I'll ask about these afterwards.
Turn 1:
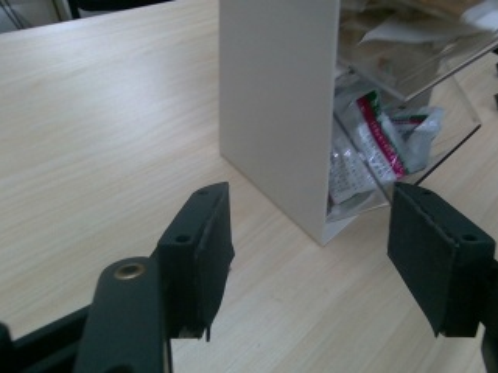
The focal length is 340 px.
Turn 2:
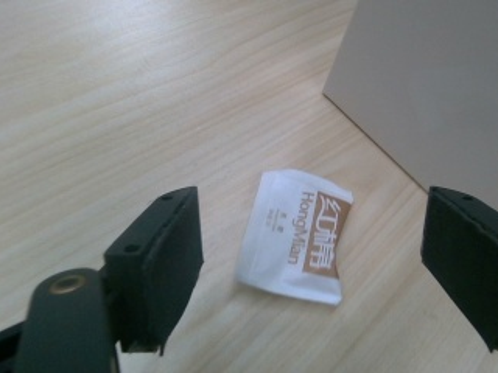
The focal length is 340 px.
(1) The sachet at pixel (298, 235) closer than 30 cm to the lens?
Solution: Yes
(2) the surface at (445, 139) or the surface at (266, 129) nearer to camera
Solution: Pretty sure it's the surface at (445, 139).
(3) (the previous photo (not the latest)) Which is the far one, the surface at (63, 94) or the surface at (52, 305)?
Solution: The more distant is the surface at (63, 94).
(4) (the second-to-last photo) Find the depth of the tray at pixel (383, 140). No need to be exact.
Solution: The tray at pixel (383, 140) sits about 21 cm away.
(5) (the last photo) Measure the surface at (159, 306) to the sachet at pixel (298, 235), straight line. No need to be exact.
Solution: 10 cm or so.
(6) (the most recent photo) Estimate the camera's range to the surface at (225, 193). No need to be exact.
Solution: 18 cm, roughly.
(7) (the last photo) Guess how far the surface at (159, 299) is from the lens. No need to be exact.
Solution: It's roughly 7 cm from the lens.
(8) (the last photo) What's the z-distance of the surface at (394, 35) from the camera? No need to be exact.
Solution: Roughly 15 cm.
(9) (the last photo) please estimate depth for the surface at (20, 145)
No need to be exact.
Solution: Its depth is about 18 cm.
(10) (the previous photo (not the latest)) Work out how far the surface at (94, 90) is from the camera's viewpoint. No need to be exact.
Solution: Estimated at 35 cm.
